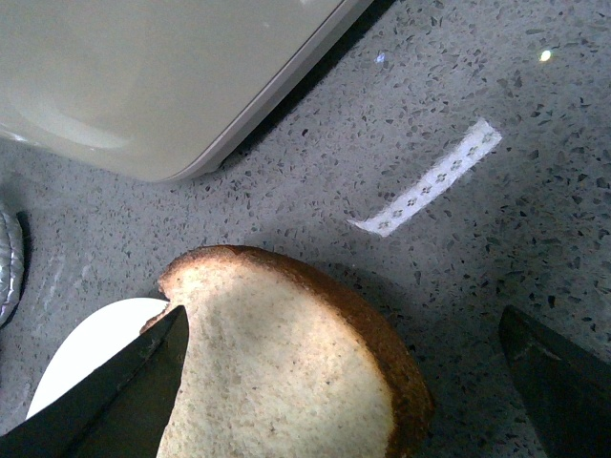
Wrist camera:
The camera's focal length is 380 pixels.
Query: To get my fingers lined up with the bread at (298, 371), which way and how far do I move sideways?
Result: 10 mm to the left.
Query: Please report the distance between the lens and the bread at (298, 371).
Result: 95 mm.
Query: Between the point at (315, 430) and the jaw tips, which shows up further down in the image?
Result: The point at (315, 430).
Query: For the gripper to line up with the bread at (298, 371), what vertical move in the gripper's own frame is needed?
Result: 8 mm down.
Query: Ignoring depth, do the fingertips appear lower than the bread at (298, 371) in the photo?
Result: No.
